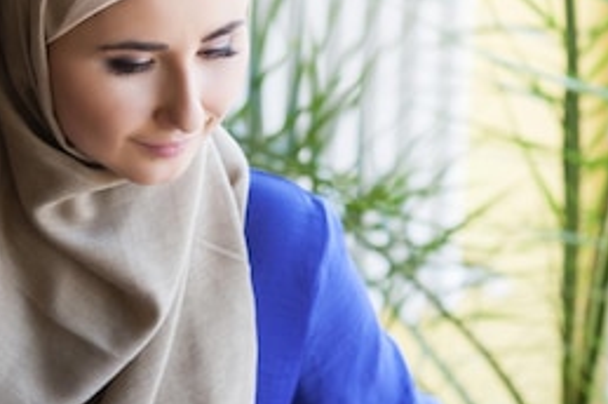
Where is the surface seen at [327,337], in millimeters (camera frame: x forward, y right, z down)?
(2008, 22, 126)

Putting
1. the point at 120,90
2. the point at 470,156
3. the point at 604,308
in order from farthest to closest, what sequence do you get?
the point at 470,156 → the point at 604,308 → the point at 120,90

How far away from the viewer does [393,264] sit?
297cm

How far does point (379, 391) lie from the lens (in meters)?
2.04

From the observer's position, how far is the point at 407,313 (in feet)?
12.8

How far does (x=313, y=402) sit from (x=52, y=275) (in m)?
0.30

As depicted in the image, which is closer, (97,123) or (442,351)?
(97,123)

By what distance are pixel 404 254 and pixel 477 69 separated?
0.40 m

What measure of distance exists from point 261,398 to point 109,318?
0.65 feet

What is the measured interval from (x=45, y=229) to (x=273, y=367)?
27 cm

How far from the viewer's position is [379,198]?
2.92 meters

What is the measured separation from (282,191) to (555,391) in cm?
216

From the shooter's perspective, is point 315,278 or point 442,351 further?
point 442,351

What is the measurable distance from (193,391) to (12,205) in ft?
0.75

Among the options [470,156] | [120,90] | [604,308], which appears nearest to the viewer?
[120,90]

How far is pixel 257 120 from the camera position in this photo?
2940mm

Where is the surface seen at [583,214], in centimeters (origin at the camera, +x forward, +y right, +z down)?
(365, 47, 2)

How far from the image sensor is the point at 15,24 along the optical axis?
6.05 ft

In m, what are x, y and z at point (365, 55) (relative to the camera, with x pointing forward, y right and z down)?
(3.70, 0.10, -0.25)

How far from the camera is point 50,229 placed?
6.08 ft

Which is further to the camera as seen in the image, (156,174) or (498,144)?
(498,144)

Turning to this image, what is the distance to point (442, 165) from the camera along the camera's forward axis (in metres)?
3.63

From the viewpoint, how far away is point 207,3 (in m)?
1.76
